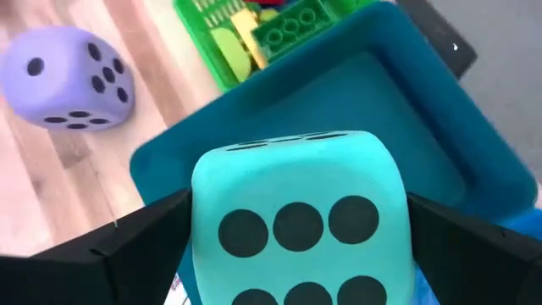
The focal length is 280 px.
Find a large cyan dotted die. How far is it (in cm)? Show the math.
Location: (301, 224)
Edges: (193, 218), (408, 218)
Size in the image = 408 − 193 = 215 px
True size ≈ 7.2 cm
Distance from the camera = focal length × true size / size in the image = 280 × 7.2 / 215 = 9.4 cm
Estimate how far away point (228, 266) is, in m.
0.091
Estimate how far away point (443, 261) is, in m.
0.082
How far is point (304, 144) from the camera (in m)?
0.092
